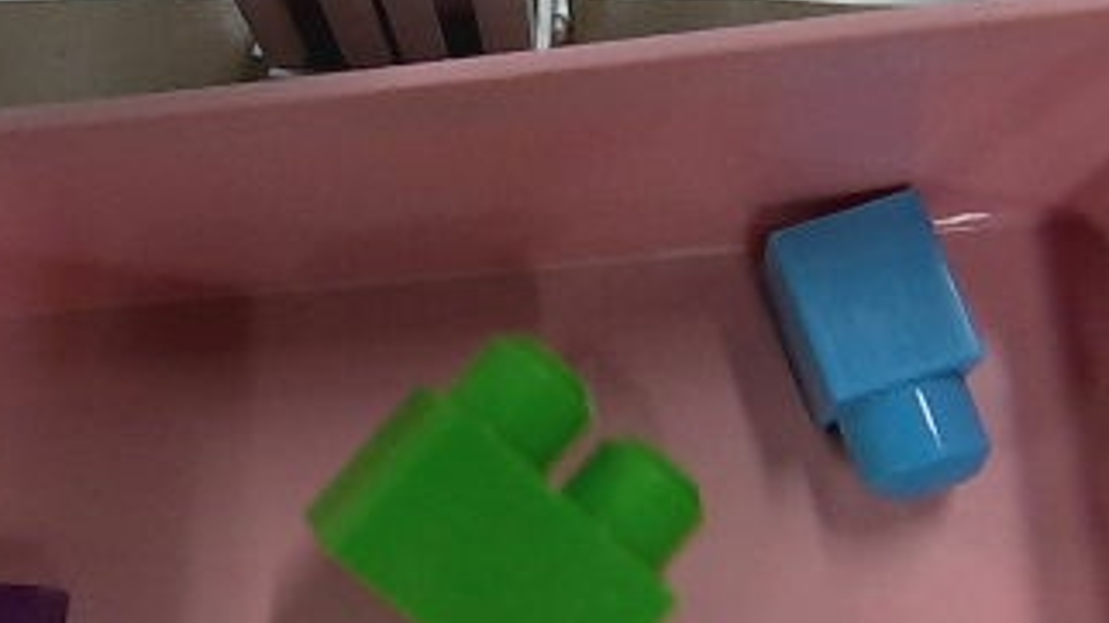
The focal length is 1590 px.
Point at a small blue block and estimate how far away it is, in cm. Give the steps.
Pixel: (873, 314)
Edges: (838, 211), (931, 489)
Span in pixels = √((931 - 838)² + (489 - 211)²) = 293 px
Physical span ≈ 5.9 cm
Depth = focal length × physical span / span in pixels = 1590 × 5.9 / 293 = 32.0 cm
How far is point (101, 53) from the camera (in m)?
0.41
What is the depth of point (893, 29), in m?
0.27
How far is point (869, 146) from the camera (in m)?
0.31
